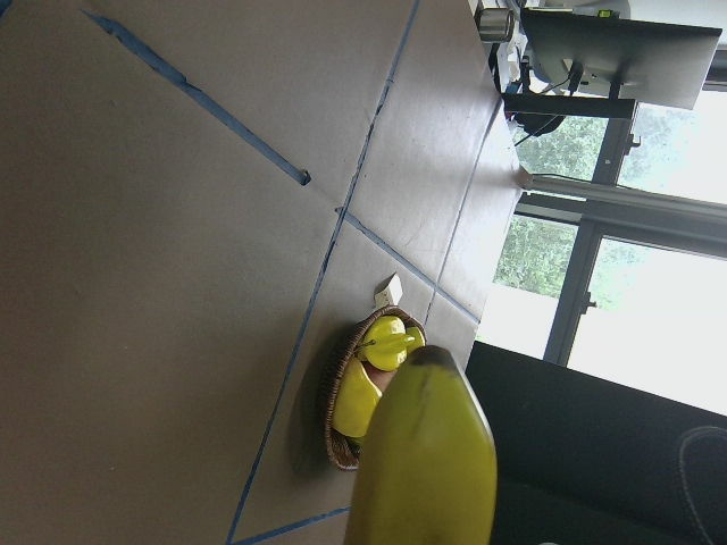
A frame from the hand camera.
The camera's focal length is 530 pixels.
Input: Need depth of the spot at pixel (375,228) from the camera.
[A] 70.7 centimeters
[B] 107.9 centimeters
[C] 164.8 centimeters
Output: A
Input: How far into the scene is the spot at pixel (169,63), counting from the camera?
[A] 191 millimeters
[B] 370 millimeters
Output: B
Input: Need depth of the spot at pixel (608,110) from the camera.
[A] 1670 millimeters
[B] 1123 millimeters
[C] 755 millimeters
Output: B
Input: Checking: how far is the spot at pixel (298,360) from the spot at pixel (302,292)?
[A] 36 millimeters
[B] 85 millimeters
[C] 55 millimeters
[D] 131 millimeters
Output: B
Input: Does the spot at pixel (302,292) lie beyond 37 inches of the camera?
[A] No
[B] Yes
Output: A
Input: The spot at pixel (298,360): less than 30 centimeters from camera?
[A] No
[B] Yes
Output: A
